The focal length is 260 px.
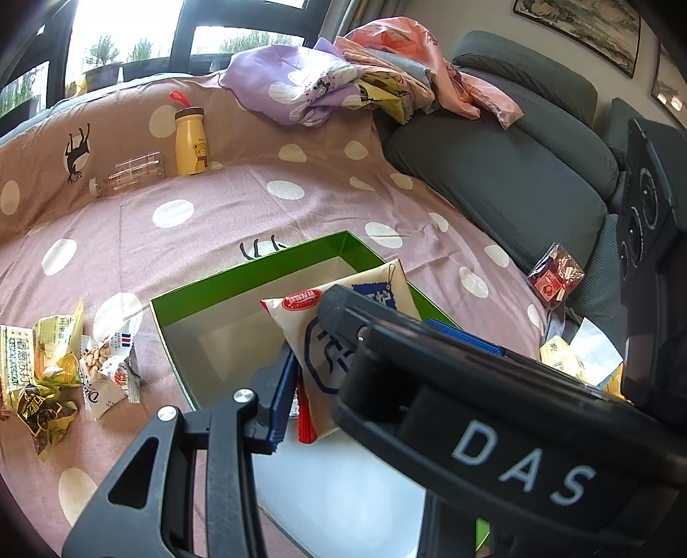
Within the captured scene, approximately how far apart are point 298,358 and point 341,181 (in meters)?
0.498

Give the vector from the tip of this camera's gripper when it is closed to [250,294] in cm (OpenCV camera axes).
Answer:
(-8.4, -2.3, 9.7)

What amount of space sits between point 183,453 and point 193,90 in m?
0.609

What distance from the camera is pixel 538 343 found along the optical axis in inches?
14.35

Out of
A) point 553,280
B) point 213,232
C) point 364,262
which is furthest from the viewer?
point 553,280

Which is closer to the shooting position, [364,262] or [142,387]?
[142,387]

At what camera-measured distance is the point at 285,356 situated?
100mm

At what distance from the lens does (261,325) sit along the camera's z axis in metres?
0.243

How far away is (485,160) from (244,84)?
59.9 cm

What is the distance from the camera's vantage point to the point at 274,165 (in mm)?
500

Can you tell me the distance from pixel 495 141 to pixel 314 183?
19.68 inches

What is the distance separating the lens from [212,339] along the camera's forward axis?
216mm

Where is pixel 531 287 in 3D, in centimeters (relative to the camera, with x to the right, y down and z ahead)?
(41.3, 1.5, 47.5)

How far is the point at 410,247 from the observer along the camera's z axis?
1.403 ft

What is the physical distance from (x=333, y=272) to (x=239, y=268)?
0.124 meters

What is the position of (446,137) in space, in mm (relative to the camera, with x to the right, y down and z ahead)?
(283, -397, 613)

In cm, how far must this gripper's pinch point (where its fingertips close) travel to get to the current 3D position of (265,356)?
11.9

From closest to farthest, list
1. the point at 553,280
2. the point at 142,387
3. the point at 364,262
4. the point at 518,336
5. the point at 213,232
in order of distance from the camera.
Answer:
the point at 142,387
the point at 364,262
the point at 213,232
the point at 518,336
the point at 553,280

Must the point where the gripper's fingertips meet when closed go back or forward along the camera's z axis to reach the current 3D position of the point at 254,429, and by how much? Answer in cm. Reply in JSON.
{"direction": "back", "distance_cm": 6.3}

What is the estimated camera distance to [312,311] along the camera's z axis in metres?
0.113

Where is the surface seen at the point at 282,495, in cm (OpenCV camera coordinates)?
(-4.5, 15.8, 14.2)

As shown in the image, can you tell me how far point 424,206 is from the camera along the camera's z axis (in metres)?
0.580

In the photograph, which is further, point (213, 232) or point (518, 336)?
point (518, 336)

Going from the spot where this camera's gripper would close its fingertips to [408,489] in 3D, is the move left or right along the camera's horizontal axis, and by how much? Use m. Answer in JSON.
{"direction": "right", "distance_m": 0.054}

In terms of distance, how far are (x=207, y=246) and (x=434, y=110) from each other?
2.354ft

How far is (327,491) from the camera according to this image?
0.152 metres

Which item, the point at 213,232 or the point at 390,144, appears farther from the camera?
the point at 390,144
